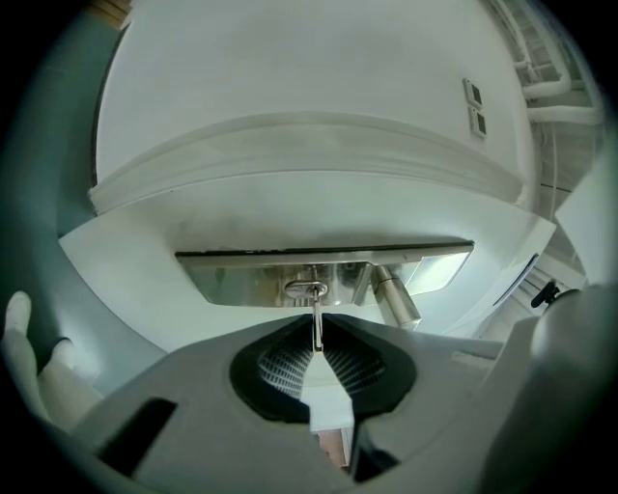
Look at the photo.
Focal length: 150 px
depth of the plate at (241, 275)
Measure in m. It's roughly 0.104 m from the lens.
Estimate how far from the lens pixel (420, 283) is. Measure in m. It's about 0.124 m away.
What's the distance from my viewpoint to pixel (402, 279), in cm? About 11.4 cm.
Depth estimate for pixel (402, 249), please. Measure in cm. Roughly 10.4 cm from the viewpoint.
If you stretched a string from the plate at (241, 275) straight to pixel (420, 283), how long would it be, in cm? Estimated: 16.5 cm.
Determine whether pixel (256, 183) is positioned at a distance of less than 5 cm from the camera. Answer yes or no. No.
